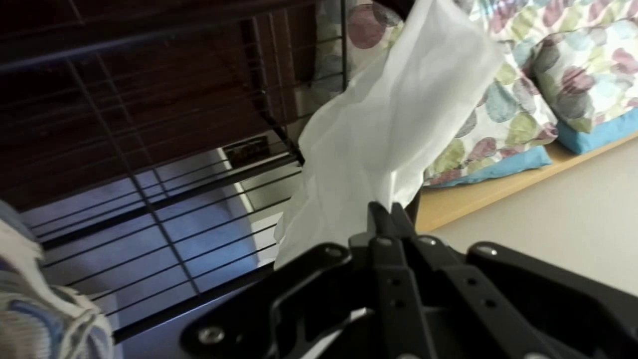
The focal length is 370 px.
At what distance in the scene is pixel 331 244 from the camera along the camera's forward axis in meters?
0.122

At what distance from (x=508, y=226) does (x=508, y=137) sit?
353 mm

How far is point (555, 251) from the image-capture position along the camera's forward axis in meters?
1.287

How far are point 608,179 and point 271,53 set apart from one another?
145.4 cm

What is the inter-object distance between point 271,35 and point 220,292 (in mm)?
390

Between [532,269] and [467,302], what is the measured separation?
0.112 ft

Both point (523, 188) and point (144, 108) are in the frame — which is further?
point (523, 188)

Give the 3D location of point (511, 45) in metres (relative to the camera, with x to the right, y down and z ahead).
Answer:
(0.711, -0.513, 1.370)

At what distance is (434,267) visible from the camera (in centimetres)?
11.0

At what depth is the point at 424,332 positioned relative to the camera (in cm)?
7.7

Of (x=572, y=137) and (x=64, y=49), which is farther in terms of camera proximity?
(x=572, y=137)

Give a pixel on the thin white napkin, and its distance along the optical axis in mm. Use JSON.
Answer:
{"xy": [384, 124], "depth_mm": 164}

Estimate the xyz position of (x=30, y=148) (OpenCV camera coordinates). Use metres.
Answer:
(-0.421, -0.049, 0.529)

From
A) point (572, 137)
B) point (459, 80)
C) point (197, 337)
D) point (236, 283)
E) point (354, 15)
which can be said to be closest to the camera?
point (197, 337)

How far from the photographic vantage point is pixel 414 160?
0.529 ft

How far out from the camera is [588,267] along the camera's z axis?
1.233m

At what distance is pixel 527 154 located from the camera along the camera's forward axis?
4.187ft

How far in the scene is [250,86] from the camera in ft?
2.044
